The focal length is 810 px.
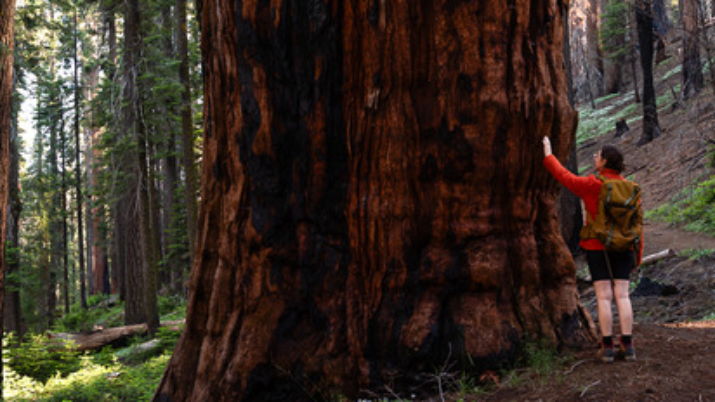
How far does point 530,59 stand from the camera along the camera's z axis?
6.22 m

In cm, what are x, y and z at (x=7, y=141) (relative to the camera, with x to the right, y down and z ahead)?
(-364, -62, 807)

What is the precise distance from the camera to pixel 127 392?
365 inches

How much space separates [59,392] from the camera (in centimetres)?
1125

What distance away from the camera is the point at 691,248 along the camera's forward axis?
52.6ft

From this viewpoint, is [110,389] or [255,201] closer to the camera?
[255,201]

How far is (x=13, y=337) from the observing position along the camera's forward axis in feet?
52.0

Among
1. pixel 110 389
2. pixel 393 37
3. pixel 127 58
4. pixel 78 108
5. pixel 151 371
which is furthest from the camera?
pixel 78 108

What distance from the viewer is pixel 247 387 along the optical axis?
6000 mm

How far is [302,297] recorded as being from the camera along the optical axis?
6.12m

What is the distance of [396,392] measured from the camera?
5.73 m

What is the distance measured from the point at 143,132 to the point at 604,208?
44.0ft

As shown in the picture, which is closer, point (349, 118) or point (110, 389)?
point (349, 118)

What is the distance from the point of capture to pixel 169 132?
2052cm

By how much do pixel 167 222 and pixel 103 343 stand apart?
11896 millimetres

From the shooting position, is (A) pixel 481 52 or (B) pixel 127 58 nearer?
(A) pixel 481 52

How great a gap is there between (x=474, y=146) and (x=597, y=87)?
1355 inches

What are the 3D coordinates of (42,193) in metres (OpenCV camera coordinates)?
(-14.07, -0.33, 34.85)

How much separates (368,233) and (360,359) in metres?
0.91

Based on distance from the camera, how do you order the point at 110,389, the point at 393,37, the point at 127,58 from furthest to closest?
1. the point at 127,58
2. the point at 110,389
3. the point at 393,37

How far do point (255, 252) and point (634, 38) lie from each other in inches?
994

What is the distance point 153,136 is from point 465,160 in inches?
530

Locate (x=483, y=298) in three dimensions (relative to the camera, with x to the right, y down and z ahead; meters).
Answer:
(0.89, 0.70, 6.01)
